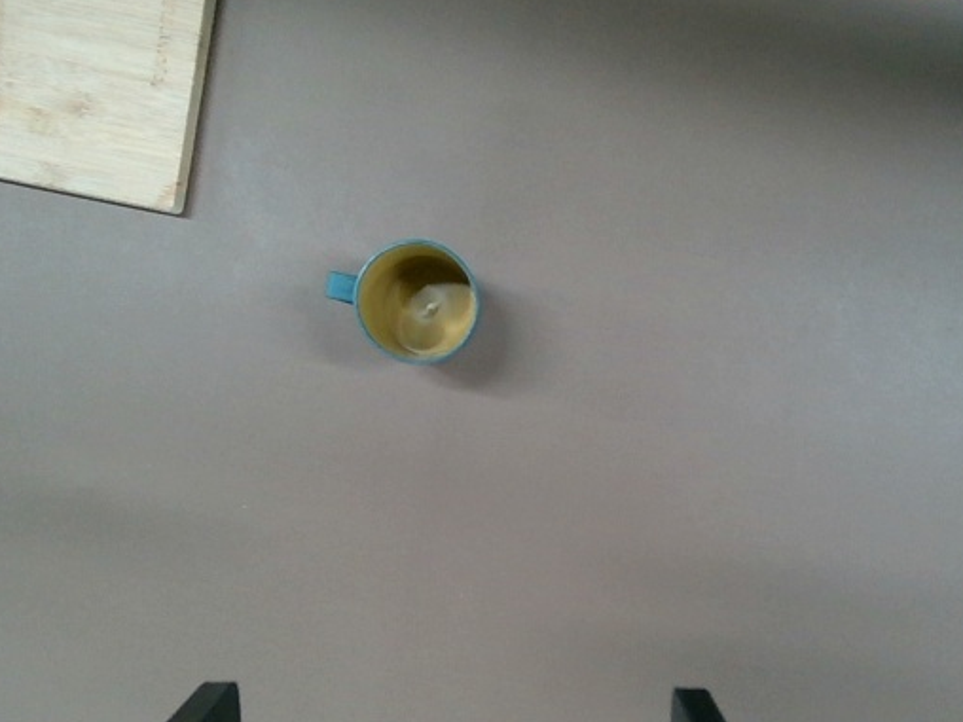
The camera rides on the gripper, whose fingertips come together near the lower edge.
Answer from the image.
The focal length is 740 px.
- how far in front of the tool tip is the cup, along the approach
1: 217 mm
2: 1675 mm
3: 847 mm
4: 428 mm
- 4
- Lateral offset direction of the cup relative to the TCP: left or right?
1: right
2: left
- 2
